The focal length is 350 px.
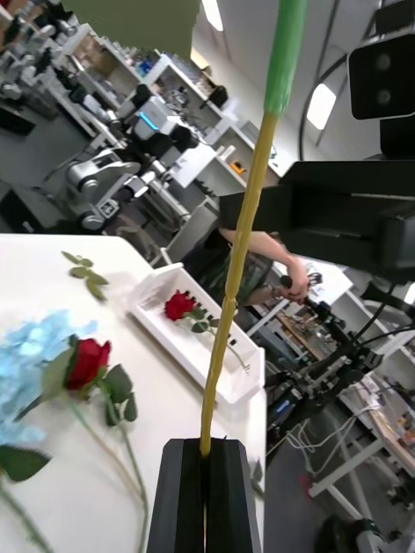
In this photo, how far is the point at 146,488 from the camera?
470mm

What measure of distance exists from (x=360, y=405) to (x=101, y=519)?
2.98 meters

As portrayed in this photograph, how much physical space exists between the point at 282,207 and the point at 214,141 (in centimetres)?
595.3

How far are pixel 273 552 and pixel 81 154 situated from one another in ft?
12.31

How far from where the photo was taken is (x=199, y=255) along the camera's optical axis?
1.45 meters

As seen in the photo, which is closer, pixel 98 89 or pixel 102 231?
pixel 102 231

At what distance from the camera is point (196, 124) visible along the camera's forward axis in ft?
18.95

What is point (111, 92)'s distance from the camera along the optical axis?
5.75m

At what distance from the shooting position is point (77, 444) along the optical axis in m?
0.44

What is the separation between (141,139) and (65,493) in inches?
85.17

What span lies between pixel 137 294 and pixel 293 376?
851 mm

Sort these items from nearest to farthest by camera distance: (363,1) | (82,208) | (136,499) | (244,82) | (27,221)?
(136,499), (27,221), (82,208), (363,1), (244,82)

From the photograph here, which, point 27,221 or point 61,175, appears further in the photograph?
point 61,175

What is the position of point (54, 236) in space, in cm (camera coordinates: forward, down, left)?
(80.5, -9.3, 35.9)

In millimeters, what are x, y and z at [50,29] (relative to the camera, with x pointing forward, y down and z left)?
(3133, -2276, 1442)

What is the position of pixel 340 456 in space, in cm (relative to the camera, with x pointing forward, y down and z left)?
(344.1, 181.7, -134.0)

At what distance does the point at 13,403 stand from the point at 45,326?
0.296ft

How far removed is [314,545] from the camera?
210.6 cm

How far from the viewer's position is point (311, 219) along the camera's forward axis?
212mm

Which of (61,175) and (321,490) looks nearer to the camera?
(321,490)

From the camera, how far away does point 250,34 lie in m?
4.73

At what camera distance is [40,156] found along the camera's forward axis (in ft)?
11.45

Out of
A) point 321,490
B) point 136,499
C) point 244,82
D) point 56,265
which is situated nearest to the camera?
point 136,499
